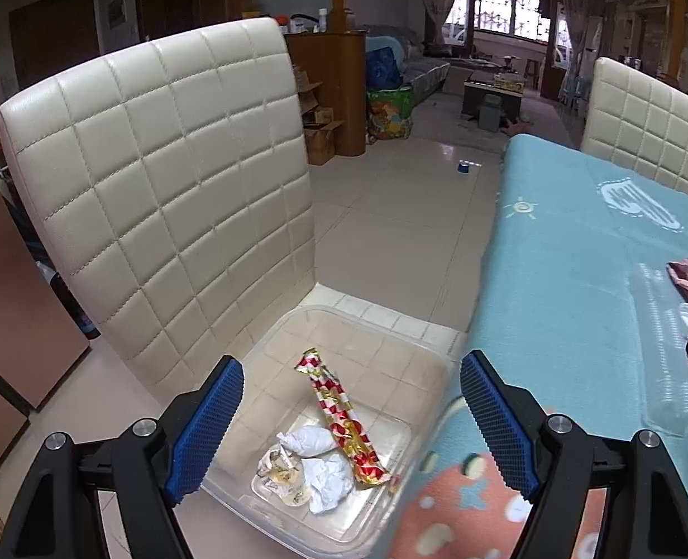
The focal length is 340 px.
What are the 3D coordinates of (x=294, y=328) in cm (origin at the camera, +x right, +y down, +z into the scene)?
(-6.3, 6.3, 43.4)

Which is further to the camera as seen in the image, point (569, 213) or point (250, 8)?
point (250, 8)

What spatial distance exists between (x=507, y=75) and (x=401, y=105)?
1.397 m

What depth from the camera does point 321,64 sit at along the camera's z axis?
1.848 m

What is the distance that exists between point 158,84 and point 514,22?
5.955 m

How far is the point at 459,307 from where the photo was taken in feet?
4.050

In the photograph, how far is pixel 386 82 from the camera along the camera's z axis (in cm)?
226.9

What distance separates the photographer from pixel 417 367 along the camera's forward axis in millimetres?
399

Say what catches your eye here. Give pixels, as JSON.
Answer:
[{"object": "clear plastic bin", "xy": [408, 362]}]

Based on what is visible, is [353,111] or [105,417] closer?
[105,417]

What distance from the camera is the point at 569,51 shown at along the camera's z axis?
11.490ft

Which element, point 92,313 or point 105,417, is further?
point 105,417

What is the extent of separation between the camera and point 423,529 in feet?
0.437

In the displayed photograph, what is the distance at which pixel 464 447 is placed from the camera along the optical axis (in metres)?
0.163

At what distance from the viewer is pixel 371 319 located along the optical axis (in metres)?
0.628

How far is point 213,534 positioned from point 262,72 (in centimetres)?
98.6

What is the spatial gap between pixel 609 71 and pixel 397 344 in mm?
675

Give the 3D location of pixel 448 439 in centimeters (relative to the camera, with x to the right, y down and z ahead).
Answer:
(5.9, 9.1, 17.4)
